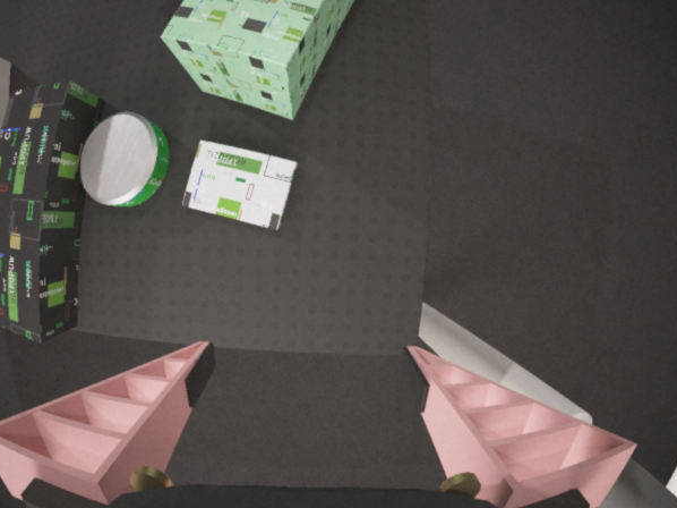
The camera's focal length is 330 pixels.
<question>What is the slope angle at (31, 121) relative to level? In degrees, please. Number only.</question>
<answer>0</answer>
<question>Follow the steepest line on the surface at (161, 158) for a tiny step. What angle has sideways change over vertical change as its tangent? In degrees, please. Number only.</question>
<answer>1</answer>
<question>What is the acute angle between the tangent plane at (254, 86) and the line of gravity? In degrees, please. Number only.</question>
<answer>0</answer>
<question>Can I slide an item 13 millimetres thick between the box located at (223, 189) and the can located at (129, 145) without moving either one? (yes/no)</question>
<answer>Yes</answer>
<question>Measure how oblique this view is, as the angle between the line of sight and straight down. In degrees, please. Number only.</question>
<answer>7</answer>
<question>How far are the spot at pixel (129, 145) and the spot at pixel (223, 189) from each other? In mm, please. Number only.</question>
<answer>94</answer>
